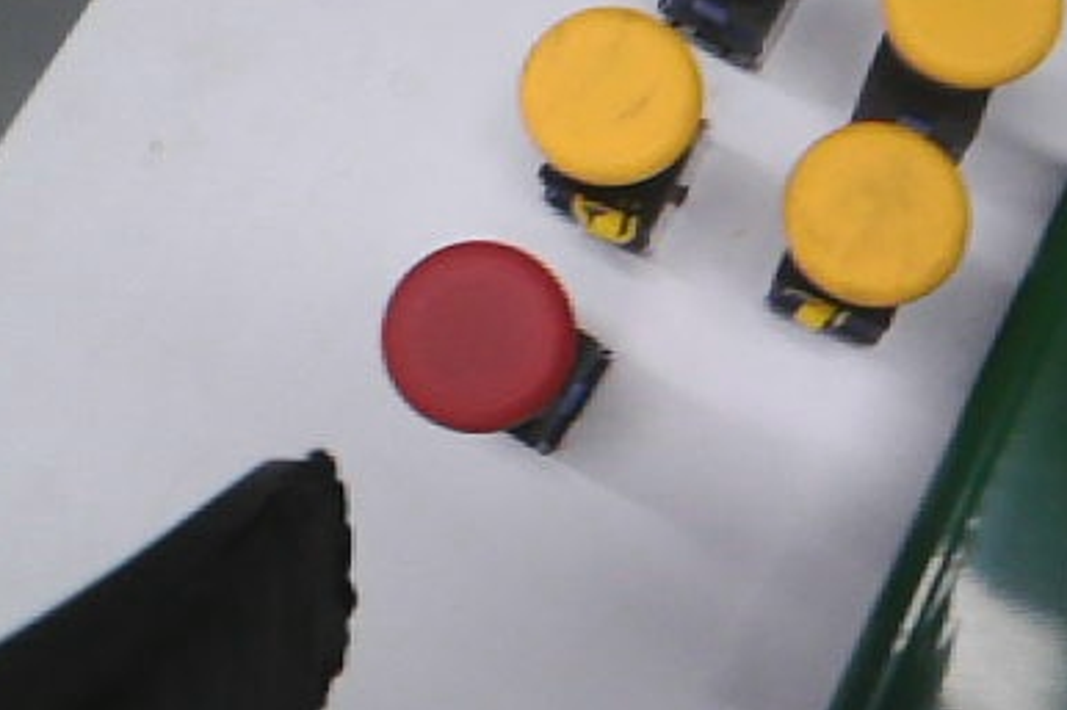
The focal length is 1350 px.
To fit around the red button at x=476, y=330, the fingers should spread 1.5 in.
